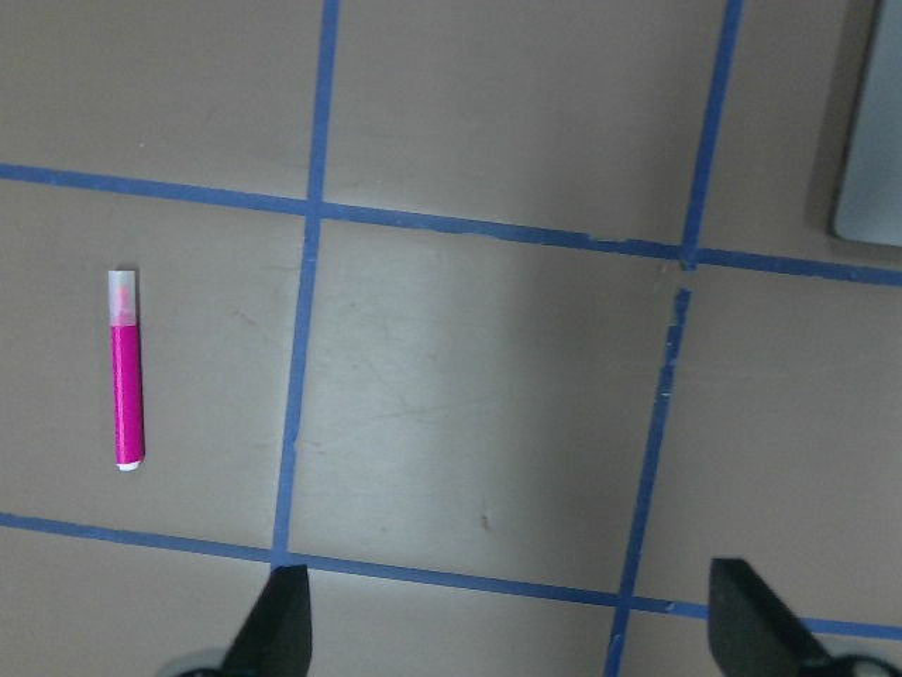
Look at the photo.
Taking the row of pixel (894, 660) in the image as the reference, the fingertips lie above it.
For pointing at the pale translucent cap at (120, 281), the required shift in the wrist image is up.
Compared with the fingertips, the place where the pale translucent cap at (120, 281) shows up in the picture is higher.
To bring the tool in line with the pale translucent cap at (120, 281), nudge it left.
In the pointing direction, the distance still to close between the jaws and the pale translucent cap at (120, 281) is 277 millimeters.
